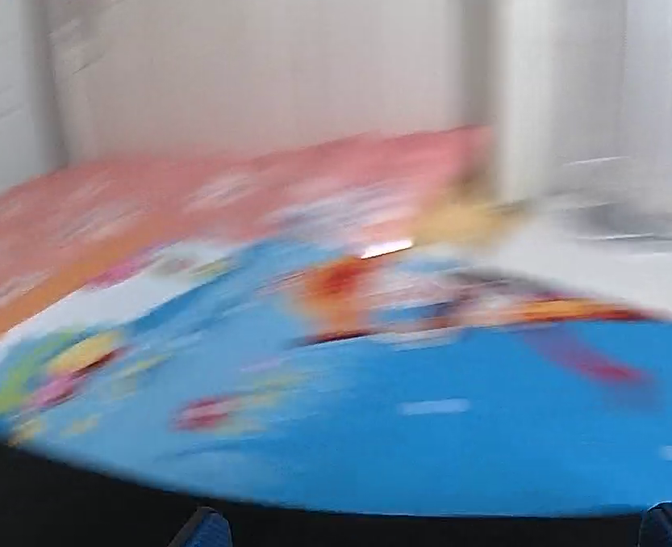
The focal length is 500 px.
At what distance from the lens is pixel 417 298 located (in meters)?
0.435

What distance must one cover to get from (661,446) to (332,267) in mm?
355

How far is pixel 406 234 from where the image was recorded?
0.634 m

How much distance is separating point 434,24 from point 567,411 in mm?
674

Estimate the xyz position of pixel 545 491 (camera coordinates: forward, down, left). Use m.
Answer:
(0.230, 0.115, -0.111)

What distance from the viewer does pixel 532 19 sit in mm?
656

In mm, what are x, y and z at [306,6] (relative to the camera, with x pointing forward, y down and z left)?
(858, -513, 80)

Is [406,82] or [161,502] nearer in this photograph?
[161,502]

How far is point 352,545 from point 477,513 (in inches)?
2.75

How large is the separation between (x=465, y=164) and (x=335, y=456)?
616 millimetres

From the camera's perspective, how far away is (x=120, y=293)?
0.581 m

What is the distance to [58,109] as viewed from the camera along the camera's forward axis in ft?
5.165

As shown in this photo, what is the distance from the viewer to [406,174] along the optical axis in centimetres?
68.9

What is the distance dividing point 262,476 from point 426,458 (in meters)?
0.098

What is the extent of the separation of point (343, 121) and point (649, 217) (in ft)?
1.852

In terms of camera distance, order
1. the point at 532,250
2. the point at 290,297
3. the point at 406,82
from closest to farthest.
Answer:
the point at 290,297
the point at 532,250
the point at 406,82

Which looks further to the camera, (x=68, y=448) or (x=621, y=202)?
(x=621, y=202)

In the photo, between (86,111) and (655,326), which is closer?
(655,326)

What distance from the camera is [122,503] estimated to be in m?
0.258

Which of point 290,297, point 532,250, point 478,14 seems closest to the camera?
point 290,297

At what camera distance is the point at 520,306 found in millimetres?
399

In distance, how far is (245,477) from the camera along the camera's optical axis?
275mm

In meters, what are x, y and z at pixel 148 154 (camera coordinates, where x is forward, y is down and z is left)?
(1.324, -0.352, 0.541)
